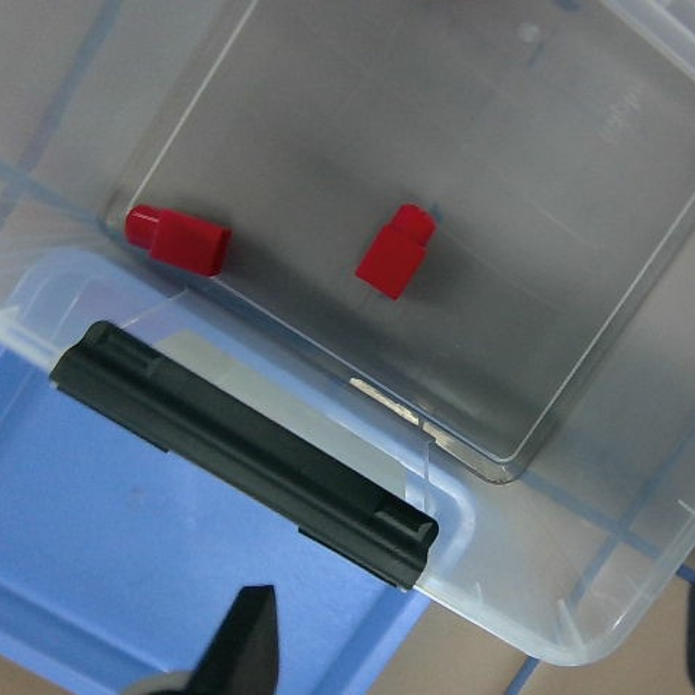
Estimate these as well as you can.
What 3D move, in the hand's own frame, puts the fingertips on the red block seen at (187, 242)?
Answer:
16.1 centimeters left, 9.6 centimeters up and 25.6 centimeters forward.
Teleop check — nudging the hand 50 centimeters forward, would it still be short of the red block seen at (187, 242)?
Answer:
No.
